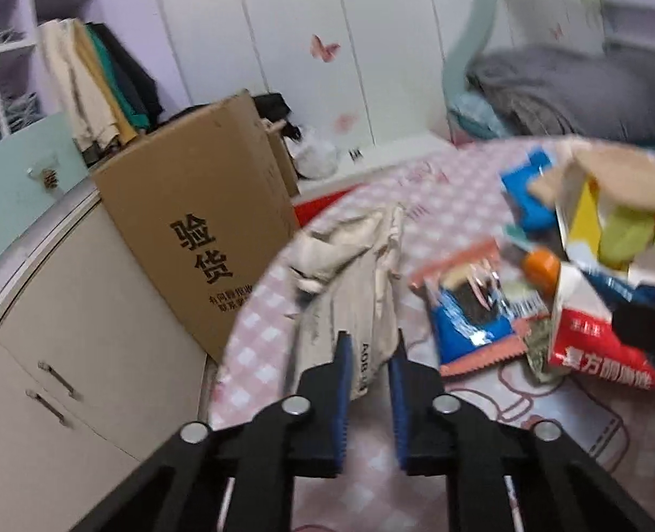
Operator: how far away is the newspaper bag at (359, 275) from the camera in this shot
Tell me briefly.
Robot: Estimated at 14cm.
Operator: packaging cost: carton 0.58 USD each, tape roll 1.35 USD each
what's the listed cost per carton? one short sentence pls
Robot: The carton is listed at 0.58 USD each.
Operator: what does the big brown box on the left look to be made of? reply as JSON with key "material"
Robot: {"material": "cardboard"}
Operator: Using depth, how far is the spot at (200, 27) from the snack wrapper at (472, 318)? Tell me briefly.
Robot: 149cm or so.
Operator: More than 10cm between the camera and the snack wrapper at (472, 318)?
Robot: yes
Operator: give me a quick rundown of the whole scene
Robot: A black two-jaw gripper is reaching over a table with a pink and white checked cloth, with a crumpled pale paper item near its jaws and a pile of colourful packages to the right. A big cardboard box with Chinese characters leans on the left beside pale cabinets. Hanging clothes and what looks like a bed with grey bedding are in the background.
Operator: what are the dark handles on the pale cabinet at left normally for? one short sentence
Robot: They're for pulling the cabinet doors or drawers open.
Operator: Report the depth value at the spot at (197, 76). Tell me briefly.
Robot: Maybe 118cm.
